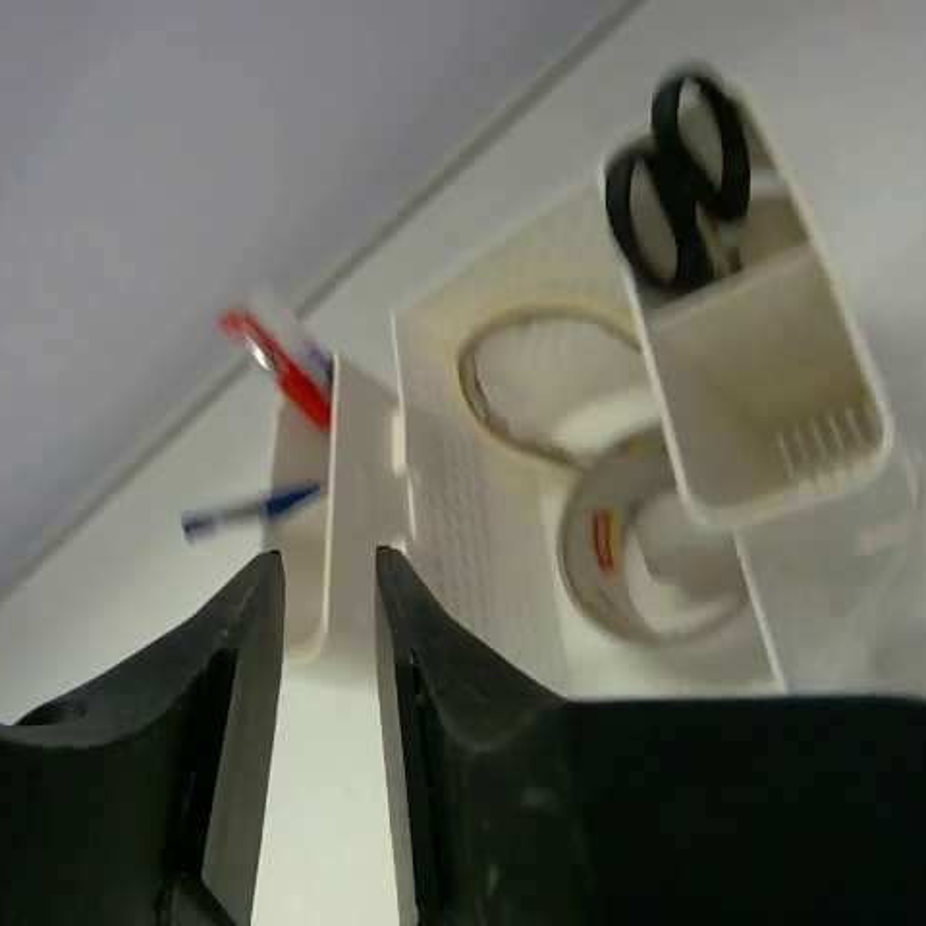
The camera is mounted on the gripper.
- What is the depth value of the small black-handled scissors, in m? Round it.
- 0.19 m
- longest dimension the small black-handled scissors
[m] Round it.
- 0.06 m
